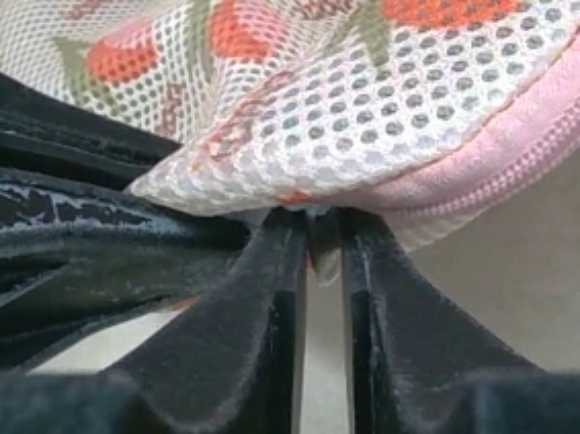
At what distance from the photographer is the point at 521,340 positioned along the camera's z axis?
267mm

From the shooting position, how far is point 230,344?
8.8cm

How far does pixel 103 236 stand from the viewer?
12.2 cm

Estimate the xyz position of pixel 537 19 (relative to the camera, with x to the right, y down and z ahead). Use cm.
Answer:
(3.3, -2.6, 11.3)

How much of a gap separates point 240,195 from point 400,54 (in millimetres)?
30

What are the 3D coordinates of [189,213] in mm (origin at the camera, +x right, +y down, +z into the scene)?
(-15, -1, 134)

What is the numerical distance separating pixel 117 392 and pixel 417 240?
0.099m

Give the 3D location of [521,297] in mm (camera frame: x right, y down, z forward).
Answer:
(71, 24, 270)

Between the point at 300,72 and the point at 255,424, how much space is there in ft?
0.246

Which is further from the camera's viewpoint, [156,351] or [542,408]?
[156,351]

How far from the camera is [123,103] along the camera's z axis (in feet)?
0.761

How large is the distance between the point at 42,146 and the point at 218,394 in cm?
6.1

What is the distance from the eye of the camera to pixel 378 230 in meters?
0.126

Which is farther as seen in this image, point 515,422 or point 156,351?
point 156,351

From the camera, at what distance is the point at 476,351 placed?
0.279 ft

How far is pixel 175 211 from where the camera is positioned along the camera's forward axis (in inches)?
5.25

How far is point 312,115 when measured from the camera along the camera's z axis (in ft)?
0.400

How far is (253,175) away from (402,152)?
22mm

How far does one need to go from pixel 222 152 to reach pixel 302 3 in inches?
4.52

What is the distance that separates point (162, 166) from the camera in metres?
0.133
